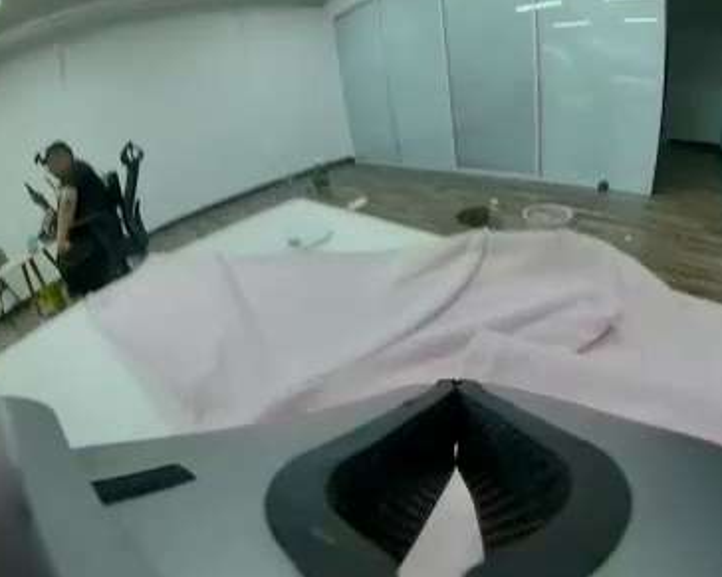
Of the two, the surface at 601,125 and the surface at 215,177, the one nearest the camera is the surface at 601,125.
Comparing the surface at 183,292 with the surface at 556,181, the object at greater depth is the surface at 556,181.
Of the surface at 437,149 and the surface at 592,191, the shallower in depth is the surface at 592,191.
The Euclidean distance from the surface at 437,149 to the surface at 601,125 measures 1.98 metres.
The surface at 677,175 appears at a camera distance of 1.74 metres.
